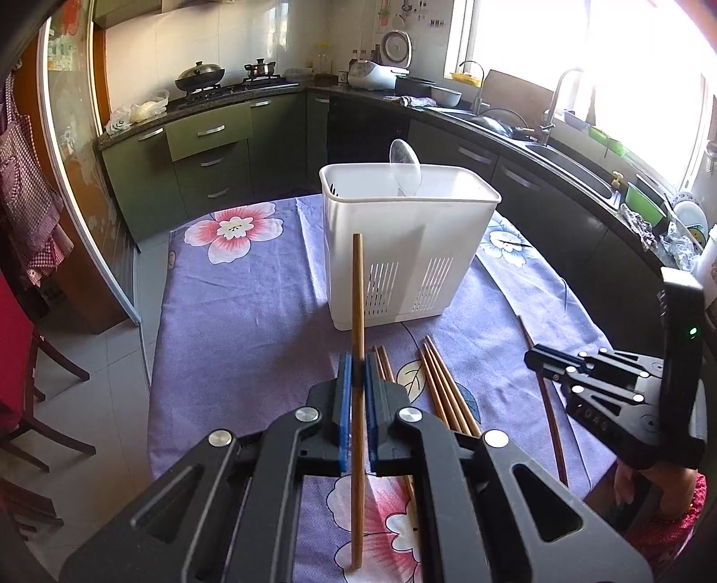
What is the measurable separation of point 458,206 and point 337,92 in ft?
4.532

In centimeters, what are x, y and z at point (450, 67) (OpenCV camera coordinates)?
(54.1, -129.7, 111.4)

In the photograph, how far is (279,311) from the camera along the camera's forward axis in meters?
0.305

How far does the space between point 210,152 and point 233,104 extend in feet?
1.019

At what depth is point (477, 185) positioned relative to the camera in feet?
0.736

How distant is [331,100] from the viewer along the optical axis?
122.1 cm

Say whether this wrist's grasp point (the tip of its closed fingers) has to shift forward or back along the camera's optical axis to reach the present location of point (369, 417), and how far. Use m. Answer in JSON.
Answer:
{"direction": "back", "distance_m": 0.046}

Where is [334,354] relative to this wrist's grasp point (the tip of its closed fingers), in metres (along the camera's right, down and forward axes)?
(-0.022, 0.026, 0.143)

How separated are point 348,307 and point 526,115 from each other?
4.291 ft

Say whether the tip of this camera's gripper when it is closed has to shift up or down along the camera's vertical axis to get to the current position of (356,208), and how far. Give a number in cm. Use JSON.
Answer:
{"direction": "up", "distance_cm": 9.1}

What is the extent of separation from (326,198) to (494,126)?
109.0 cm

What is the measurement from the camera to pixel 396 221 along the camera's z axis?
0.192 m

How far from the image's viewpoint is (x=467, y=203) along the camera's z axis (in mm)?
190

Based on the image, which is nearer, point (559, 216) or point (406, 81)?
point (559, 216)

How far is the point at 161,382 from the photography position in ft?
0.750

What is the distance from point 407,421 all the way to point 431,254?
175 millimetres

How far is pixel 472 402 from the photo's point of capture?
24.4 cm

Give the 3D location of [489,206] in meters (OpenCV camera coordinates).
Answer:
(0.108, -0.070, 0.196)

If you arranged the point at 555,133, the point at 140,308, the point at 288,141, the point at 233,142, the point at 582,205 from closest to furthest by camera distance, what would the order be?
the point at 582,205
the point at 555,133
the point at 140,308
the point at 233,142
the point at 288,141

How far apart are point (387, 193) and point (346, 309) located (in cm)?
11.4

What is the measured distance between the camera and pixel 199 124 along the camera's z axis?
3.483 ft

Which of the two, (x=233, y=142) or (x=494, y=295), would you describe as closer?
(x=494, y=295)

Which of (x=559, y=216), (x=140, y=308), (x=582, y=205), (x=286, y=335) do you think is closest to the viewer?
(x=286, y=335)

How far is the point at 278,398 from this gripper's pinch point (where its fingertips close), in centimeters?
14.3

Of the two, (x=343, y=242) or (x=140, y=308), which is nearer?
(x=343, y=242)

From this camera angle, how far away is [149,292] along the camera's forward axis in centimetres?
119.8

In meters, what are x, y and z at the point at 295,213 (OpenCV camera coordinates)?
(-0.100, -0.134, 0.437)
